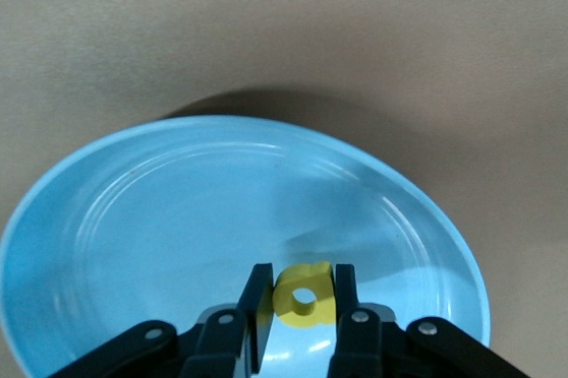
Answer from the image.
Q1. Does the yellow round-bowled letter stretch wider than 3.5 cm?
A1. No

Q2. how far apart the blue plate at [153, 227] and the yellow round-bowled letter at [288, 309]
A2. 6.7 cm

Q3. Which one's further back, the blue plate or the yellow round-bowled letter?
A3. The blue plate

